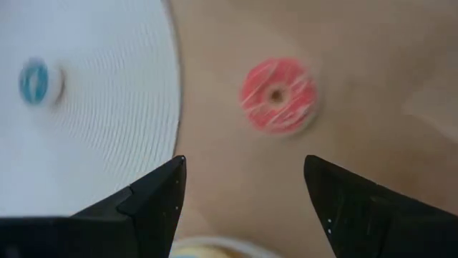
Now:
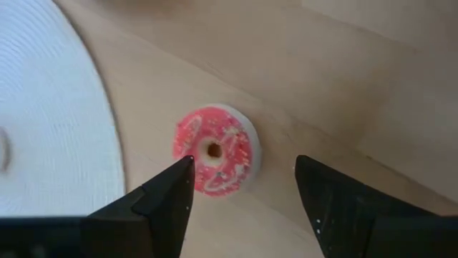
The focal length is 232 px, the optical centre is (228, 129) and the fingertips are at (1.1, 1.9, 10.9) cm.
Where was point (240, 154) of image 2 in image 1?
[305, 98]
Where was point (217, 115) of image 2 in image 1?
[290, 64]
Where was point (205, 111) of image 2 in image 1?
[280, 60]
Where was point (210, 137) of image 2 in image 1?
[280, 82]
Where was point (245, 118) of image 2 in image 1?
[314, 71]
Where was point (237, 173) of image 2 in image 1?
[299, 114]
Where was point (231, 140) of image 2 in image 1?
[300, 85]
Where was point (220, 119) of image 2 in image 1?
[293, 68]
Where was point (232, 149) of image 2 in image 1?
[300, 93]
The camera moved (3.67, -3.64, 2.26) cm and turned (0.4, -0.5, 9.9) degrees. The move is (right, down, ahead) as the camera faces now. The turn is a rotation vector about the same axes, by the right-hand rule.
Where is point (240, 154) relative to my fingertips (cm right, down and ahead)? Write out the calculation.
Match in image 1: (305, 98)
Lens distortion: small
Without the rotation = (305, 98) rotated by (-0.4, 0.5, -9.9) degrees = (301, 87)
Shift in y = 87 − 154 = -67 px
Pixels from centre = 87 − 129 = -42 px
Depth = (focal length × move down − pixels from centre × move ahead) ÷ shift = (232 × (-3.64) − (-42) × 2.26) ÷ (-67) = (-844.48 − (-94.92)) ÷ (-67) = -749.56 ÷ (-67) = 11.2 cm
Right of the camera = (x − centre x) × depth ÷ focal length = (240 − 228) × 11.2 ÷ 232 = 0.6 cm
Down from the camera = (y − centre y) × depth ÷ focal length = (154 − 129) × 11.2 ÷ 232 = 1.2 cm
Offset = (right, down, depth) − fingertips = (0.6, 1.2, 11.2) − (1.1, 1.9, 10.9) = (-0.5, -0.7, 0.3) cm
If I closed now, would that point be between the fingertips? yes
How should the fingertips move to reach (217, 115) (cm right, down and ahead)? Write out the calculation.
Match in image 1: (290, 64)
Lens distortion: small
Without the rotation = (290, 64) rotated by (-0.4, 0.5, -9.9) degrees = (280, 56)
Shift in x = 280 − 217 = 63 px
Pixels from centre = 280 − 228 = 52 px
Depth = (focal length × move right − pixels from centre × move ahead) ÷ shift = (232 × 3.67 − 52 × 2.26) ÷ 63 = (851.44 − 117.52) ÷ 63 = 733.92 ÷ 63 = 11.6 cm
Right of the camera = (x − centre x) × depth ÷ focal length = (217 − 228) × 11.6 ÷ 232 = -0.5 cm
Down from the camera = (y − centre y) × depth ÷ focal length = (115 − 129) × 11.6 ÷ 232 = -0.7 cm
Offset = (right, down, depth) − fingertips = (-0.5, -0.7, 11.6) − (1.1, 1.9, 10.9) = (-1.6, -2.6, 0.7) cm
If I closed now, would that point be between the fingertips? no
